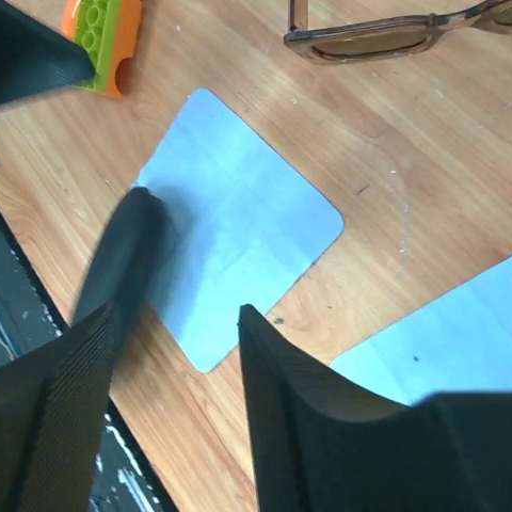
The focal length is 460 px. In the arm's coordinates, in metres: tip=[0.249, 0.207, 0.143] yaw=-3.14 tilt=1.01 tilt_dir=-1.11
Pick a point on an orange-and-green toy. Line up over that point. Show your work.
Orange-and-green toy: at (100, 24)
Going straight down, the gripper lands at: (320, 288)
Gap right in the image ≈ -0.138 m
Gap up in the image ≈ 0.172 m
Image right, in the arm's axes = (cos(yaw), sin(yaw)) = (cos(-3.14), sin(-3.14)) = (-1.000, -0.002)
Image up, in the arm's axes = (-sin(yaw), cos(yaw)) = (0.002, -1.000)
Move = gap right × image right + gap up × image up = -0.138 × (-1.000, -0.002) + 0.172 × (0.002, -1.000) = (0.138, -0.172) m
Goal = tip + move = (0.249, 0.207) + (0.138, -0.172) = (0.387, 0.035) m
Length of the move = √(0.138² + (-0.172)²) = 0.221 m
Already lined up (within 0.02 m)? 0.221 ≥ 0.02, so no
